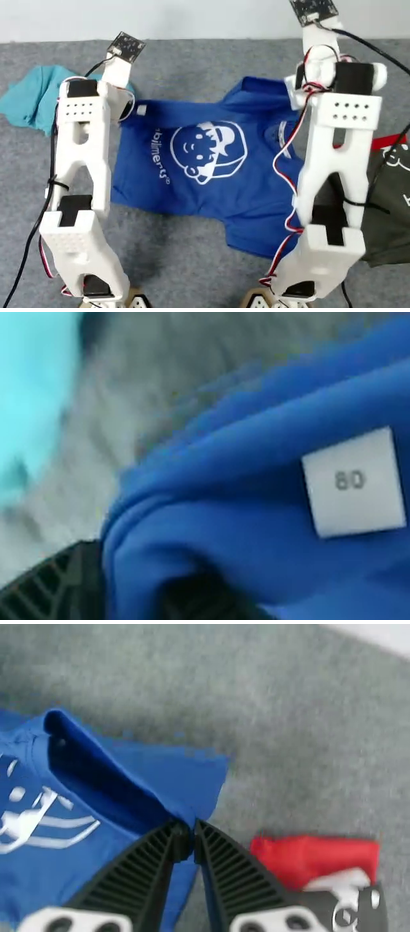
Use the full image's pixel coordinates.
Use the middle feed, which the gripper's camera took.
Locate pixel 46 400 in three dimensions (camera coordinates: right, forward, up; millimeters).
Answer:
(-41, 183, 17)

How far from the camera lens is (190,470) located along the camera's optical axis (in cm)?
12.8

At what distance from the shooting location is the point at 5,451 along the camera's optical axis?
189 mm

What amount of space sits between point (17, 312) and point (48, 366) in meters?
0.018

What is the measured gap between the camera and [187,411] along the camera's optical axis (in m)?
0.203

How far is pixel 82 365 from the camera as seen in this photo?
20.7 centimetres

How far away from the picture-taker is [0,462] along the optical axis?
19.1cm

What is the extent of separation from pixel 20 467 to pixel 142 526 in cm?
8.5

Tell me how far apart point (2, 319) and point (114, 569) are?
7.0cm

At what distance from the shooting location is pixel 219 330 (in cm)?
20.1

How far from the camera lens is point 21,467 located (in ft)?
0.654

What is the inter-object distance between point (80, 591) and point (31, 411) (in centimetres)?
7.8

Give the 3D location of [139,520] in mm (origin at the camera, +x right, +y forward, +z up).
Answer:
(-12, 127, -10)

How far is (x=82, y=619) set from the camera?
0.119 m

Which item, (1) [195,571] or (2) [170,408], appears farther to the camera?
(2) [170,408]

